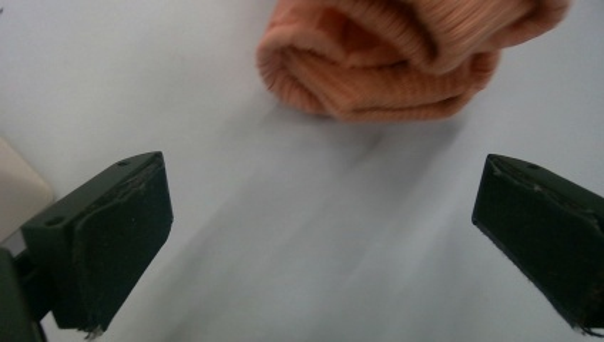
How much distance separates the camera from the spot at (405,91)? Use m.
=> 0.120 m.
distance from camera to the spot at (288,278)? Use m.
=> 0.123 m.
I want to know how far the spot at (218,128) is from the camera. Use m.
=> 0.145 m.
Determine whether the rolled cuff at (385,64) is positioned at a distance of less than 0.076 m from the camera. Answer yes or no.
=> No.
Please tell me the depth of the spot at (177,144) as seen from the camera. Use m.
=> 0.140 m.
